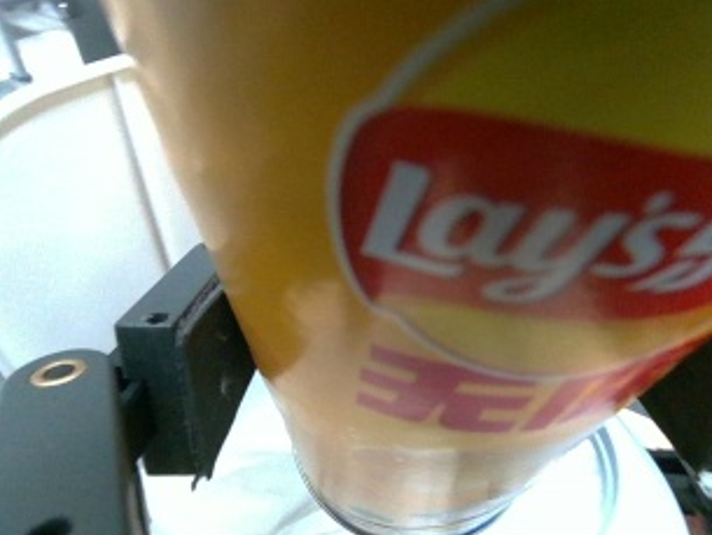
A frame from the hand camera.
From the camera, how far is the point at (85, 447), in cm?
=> It's about 6.4 cm away.
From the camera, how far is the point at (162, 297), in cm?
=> It's about 8.5 cm away.
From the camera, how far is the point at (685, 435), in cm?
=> It's about 8.4 cm away.
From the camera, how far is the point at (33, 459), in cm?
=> It's about 6.2 cm away.
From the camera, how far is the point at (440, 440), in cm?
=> It's about 7.2 cm away.
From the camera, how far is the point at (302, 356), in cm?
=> It's about 6.7 cm away.
